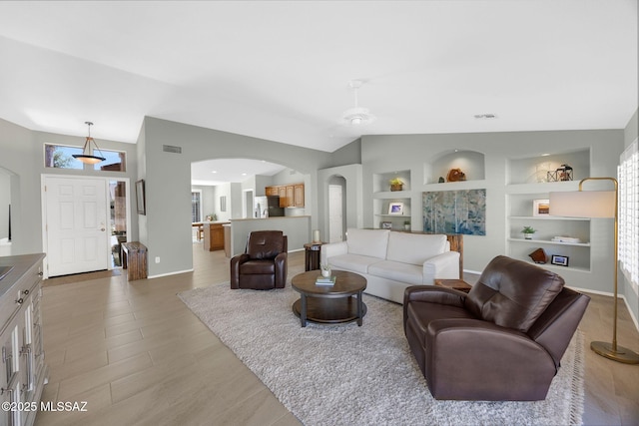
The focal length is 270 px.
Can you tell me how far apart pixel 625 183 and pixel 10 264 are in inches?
216

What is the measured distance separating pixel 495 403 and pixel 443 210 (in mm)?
4125

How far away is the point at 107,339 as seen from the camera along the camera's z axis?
106 inches

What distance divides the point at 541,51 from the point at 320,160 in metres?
5.87

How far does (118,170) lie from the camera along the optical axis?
5.82 metres

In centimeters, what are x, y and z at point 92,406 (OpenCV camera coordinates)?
(-152, 129, 180)

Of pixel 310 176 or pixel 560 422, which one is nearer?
pixel 560 422

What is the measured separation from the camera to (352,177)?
6.87 metres

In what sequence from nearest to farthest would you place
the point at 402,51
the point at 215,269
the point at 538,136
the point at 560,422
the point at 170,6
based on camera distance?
the point at 560,422 → the point at 170,6 → the point at 402,51 → the point at 538,136 → the point at 215,269

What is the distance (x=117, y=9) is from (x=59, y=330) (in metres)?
3.19

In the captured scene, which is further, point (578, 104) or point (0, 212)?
point (0, 212)

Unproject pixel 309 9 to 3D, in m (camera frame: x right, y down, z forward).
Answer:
(-0.08, -1.58, 2.10)

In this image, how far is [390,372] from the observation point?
2096 mm

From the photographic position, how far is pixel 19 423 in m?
1.35

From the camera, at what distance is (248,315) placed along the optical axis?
3.17 metres

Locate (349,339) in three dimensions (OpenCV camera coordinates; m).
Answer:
(0.29, 1.22, 2.61)

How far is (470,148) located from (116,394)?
5.83 m

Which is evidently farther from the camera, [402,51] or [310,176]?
[310,176]

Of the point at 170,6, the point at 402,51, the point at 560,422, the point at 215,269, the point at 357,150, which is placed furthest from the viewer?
the point at 357,150

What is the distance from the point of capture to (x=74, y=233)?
5.29 m

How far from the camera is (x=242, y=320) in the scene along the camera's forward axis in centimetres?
304

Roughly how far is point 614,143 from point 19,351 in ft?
20.7

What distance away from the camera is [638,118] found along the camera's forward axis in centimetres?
282
